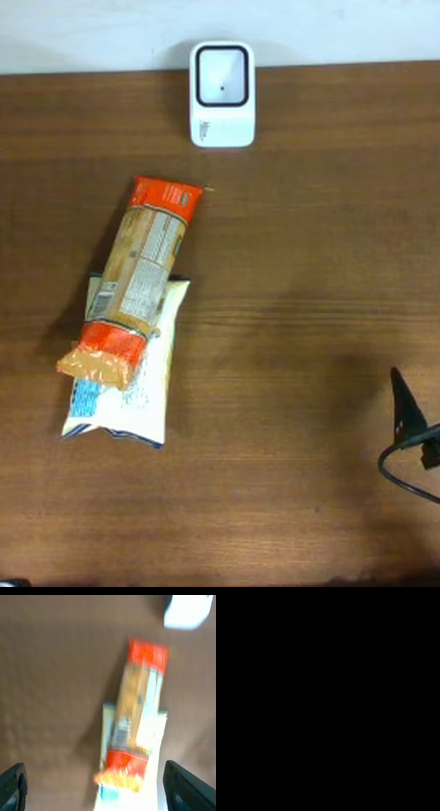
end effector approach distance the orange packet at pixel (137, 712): 27.4 centimetres
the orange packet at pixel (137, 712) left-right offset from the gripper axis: 8.2 centimetres to the right
